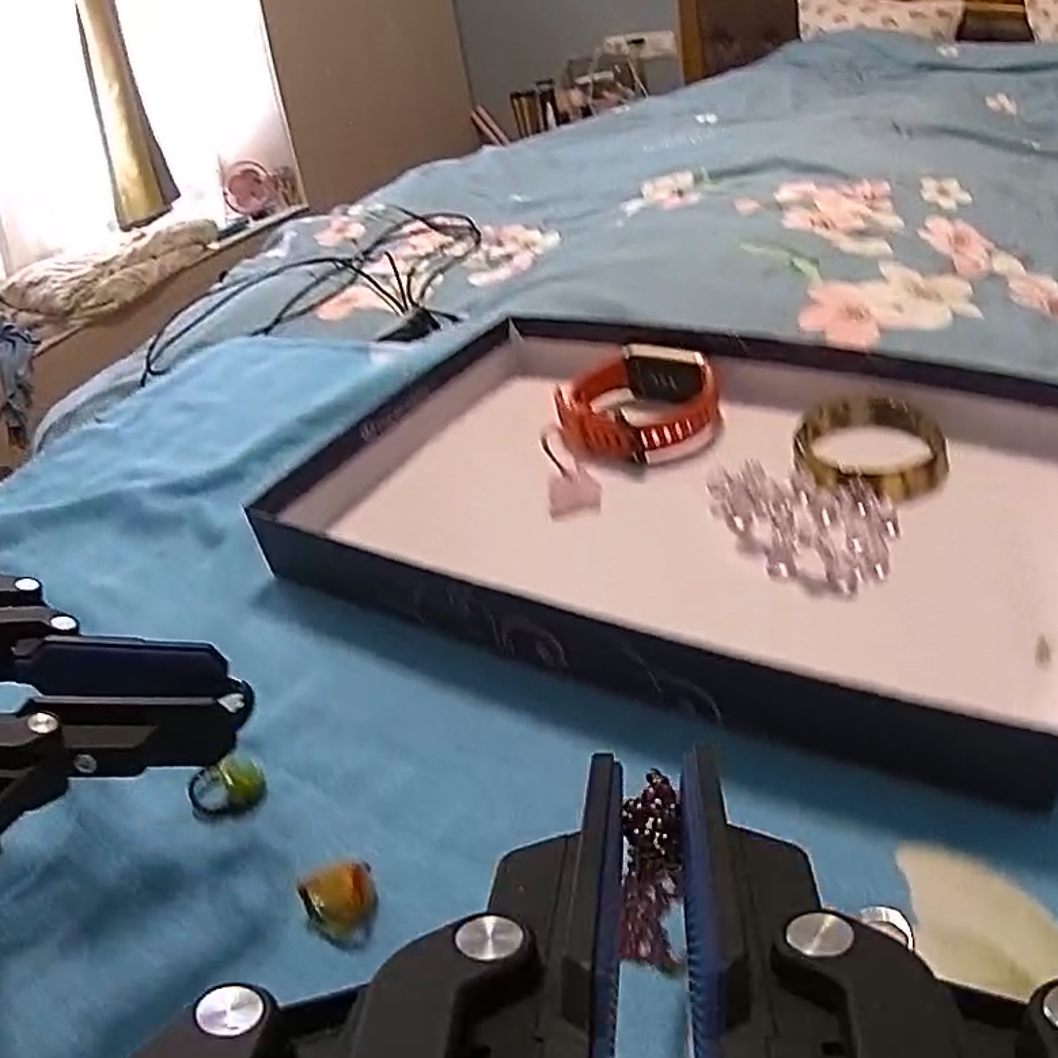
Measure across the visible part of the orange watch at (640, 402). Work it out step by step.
Physical size ≈ 7.1 cm
Endpoints: (564, 439), (712, 369)
Size in the image = sqrt((712 - 564)^2 + (439 - 369)^2) = 164 px
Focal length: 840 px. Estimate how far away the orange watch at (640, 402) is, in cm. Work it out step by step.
Depth = focal length * physical size / size in the image = 840 * 7.1 / 164 = 36.4 cm
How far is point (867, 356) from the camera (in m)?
0.338
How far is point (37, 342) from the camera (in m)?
1.684
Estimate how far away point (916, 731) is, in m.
0.193
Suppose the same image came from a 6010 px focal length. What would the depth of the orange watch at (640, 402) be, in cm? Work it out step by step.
Depth = focal length * physical size / size in the image = 6010 * 7.1 / 164 = 260.2 cm
